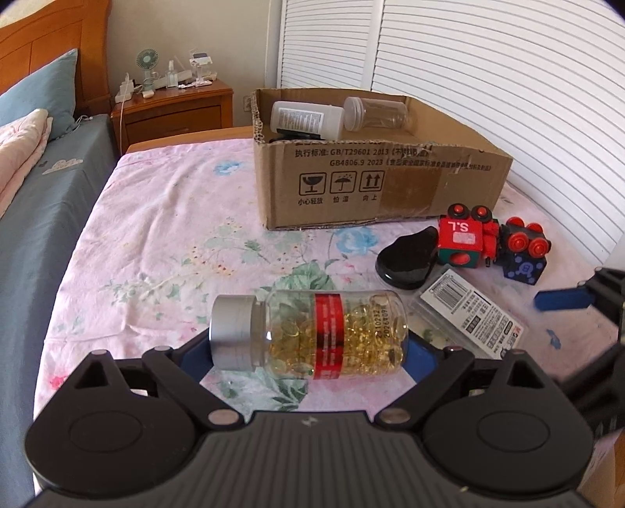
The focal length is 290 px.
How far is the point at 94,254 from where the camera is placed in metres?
0.200

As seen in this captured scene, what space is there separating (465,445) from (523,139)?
583 mm

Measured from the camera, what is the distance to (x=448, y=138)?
326mm

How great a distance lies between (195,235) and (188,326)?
3.51 inches

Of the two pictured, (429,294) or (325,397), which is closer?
(325,397)

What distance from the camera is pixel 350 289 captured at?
0.197 meters

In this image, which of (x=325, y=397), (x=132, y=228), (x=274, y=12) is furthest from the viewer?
(x=274, y=12)

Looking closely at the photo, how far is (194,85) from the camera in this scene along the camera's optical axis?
958 millimetres

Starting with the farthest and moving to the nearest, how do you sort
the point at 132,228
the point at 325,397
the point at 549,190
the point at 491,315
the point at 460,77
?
the point at 460,77
the point at 549,190
the point at 132,228
the point at 491,315
the point at 325,397

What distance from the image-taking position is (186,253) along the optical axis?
210 millimetres

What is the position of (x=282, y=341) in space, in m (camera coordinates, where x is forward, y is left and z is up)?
(0.120, 0.011, -0.033)

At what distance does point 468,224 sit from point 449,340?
0.309 feet

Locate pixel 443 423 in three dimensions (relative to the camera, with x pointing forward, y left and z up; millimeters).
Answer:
(54, -31, -37)

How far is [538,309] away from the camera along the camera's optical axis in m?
0.189

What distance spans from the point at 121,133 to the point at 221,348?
107.3 cm

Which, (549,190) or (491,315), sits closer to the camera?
(491,315)

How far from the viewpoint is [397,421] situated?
5.8 centimetres

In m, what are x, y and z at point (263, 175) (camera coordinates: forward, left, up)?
(0.197, 0.032, 0.061)

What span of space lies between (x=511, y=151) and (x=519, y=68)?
174 millimetres

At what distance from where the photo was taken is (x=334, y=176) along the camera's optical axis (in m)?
0.210

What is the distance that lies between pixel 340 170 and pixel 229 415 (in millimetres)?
184

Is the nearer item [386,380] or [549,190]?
[386,380]

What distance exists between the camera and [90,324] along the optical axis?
15.5cm
